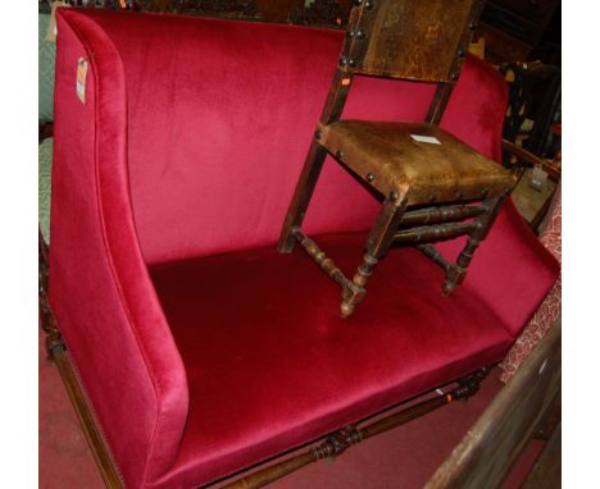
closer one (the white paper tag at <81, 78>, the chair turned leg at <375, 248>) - The white paper tag.
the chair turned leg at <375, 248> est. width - 6 cm.
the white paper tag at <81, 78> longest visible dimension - 10 cm.
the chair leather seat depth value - 222 cm.
